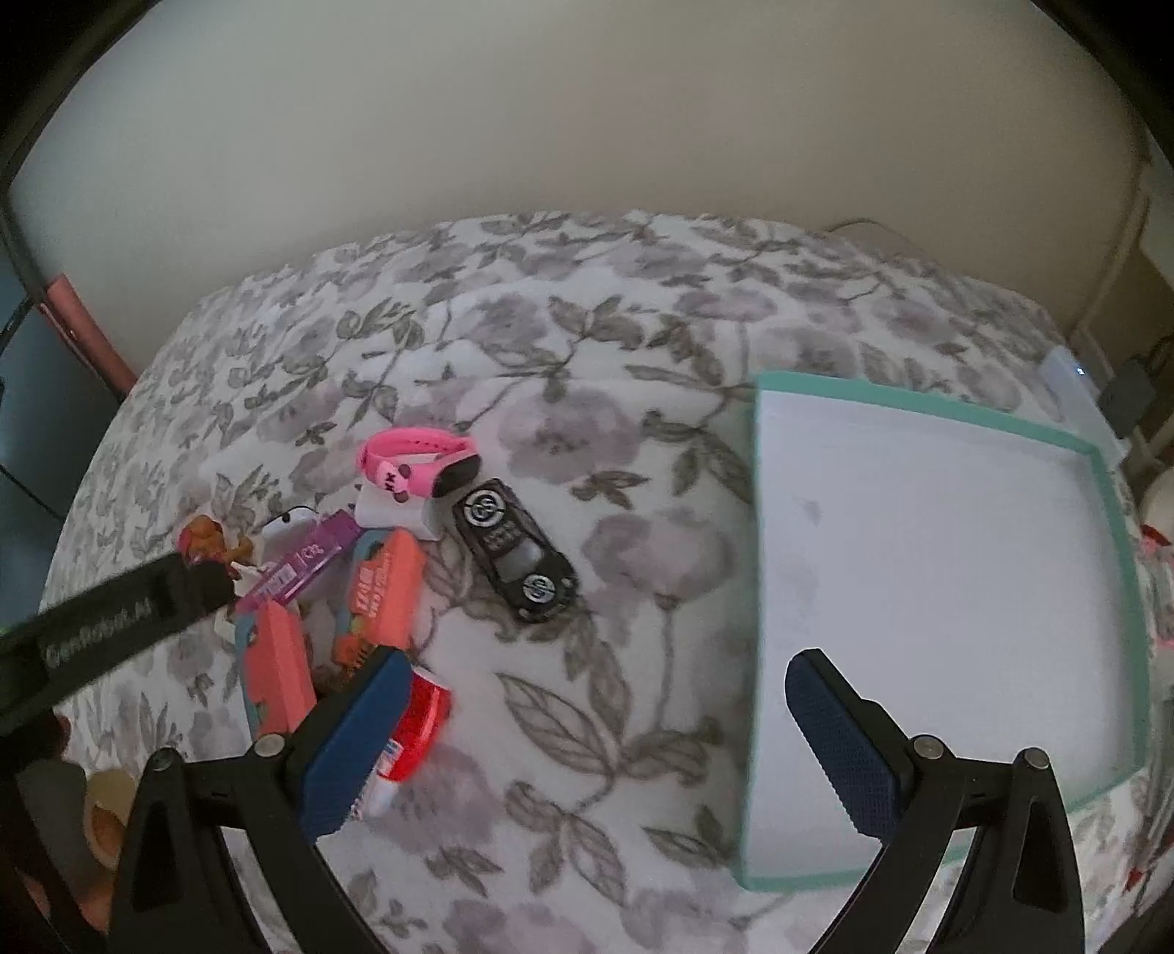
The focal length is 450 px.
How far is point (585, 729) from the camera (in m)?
0.173
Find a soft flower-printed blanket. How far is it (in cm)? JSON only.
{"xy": [588, 734], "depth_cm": 17.2}
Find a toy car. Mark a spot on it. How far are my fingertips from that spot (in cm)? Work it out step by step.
Where the fingertips would meet: pixel (598, 642), depth: about 12.9 cm
Toy car: pixel (513, 561), depth: about 18.8 cm
Forward = object depth - fingertip depth = 18.8 - 12.9 = 5.9 cm
Right of the fingertips: about -3.5 cm
Down from the fingertips: about -1.8 cm
Straight-line distance = sqrt(forward^2 + right^2 + down^2) = sqrt(5.9^2 + (-3.5)^2 + (-1.8)^2) = 7.1 cm
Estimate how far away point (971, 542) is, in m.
0.181
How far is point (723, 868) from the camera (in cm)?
13.8
